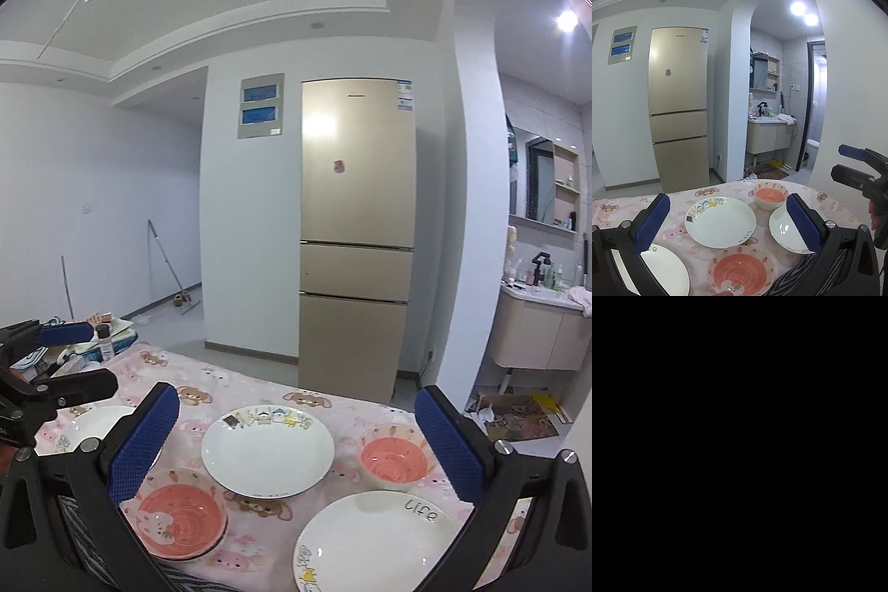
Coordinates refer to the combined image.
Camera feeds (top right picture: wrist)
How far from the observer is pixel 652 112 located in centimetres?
96.9

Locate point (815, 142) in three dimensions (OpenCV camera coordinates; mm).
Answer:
(1500, -117, 2488)

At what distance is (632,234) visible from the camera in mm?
49

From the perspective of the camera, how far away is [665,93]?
97.5cm

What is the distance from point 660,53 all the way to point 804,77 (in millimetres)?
1940

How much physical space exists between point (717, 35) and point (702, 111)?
1.15 meters

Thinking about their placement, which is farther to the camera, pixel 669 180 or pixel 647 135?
pixel 647 135

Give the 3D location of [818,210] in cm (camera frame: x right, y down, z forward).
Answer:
(30.3, 22.9, 42.8)

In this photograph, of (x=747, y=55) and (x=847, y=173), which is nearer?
(x=847, y=173)

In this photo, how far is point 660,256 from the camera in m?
0.22

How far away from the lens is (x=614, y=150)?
1.23m

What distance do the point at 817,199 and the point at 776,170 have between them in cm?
176.8

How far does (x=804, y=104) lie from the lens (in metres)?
1.92

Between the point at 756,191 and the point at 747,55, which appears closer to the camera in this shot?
the point at 756,191

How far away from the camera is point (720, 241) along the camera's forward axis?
0.30 m

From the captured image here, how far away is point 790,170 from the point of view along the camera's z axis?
2270 mm

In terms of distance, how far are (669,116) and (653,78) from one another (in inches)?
14.25
